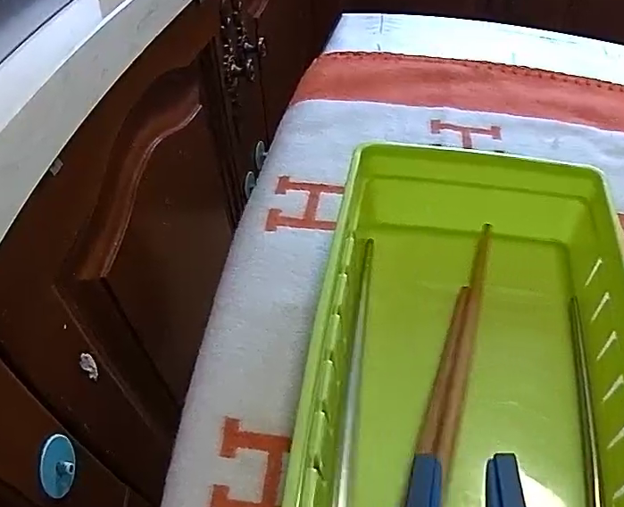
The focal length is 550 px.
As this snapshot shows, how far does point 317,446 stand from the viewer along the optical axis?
0.17 m

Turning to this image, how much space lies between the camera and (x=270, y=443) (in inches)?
8.05

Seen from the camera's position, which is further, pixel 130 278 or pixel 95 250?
pixel 130 278

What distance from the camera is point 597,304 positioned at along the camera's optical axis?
20.6 cm

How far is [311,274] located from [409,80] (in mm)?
195

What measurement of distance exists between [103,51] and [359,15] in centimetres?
28.6

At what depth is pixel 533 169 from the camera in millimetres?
241

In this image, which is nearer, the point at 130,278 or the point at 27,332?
the point at 27,332

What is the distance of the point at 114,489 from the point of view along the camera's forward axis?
338mm

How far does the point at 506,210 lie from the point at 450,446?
123 millimetres

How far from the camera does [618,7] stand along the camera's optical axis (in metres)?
0.78

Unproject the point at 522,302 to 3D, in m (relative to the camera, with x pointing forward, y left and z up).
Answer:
(0.236, -0.096, -0.021)

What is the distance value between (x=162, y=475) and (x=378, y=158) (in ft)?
1.04

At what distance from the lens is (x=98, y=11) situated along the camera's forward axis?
0.29 meters

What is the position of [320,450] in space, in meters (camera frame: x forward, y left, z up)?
(0.173, -0.001, -0.064)

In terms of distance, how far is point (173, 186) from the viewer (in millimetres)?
452

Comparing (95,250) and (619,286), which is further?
(95,250)

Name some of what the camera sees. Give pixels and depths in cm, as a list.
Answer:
- lime-green tray (614,266): 19.8 cm
